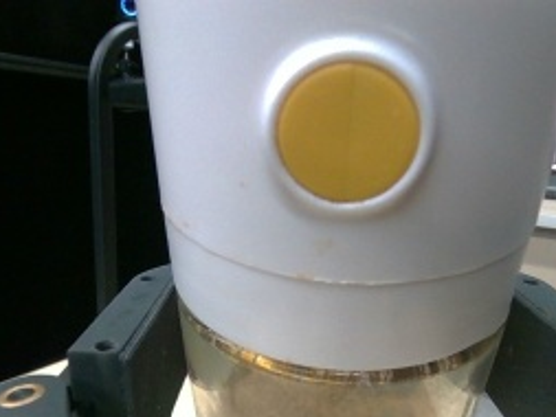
estimated width of the yellow button at (346, 130)	1.5 cm
